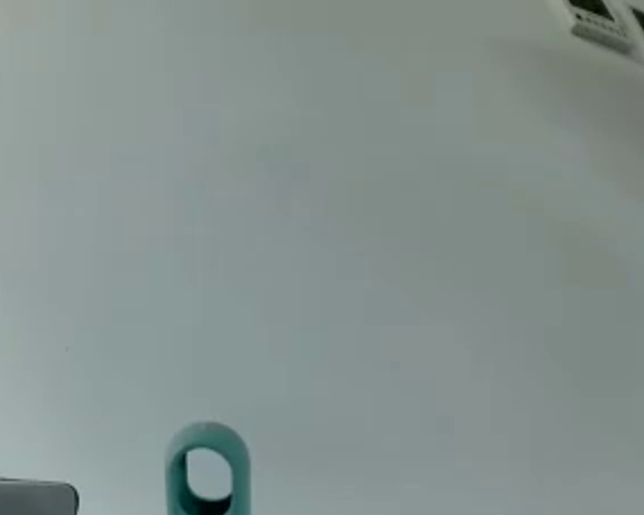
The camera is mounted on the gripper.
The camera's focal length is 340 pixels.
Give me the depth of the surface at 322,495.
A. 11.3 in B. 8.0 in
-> B
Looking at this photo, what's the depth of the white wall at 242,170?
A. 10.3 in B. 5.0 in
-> A
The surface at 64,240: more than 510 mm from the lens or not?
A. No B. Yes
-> A
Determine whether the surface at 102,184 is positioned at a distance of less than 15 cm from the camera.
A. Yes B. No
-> B
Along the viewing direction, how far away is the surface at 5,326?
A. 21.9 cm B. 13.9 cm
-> A
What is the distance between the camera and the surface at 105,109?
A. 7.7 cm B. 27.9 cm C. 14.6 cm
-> B
